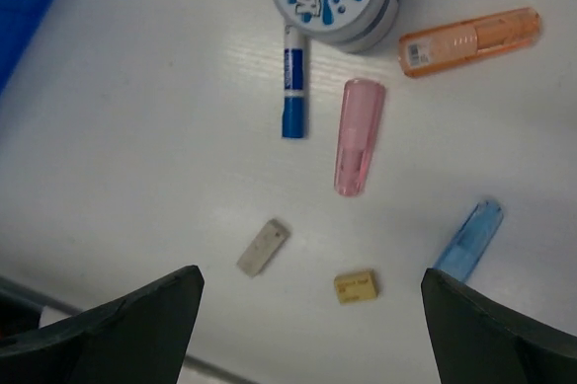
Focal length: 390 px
the thin blue-white pen near (x=294, y=41) side relative to gripper (left/right) ... left
the thin blue-white pen near (x=294, y=41) camera distance ... 274 mm
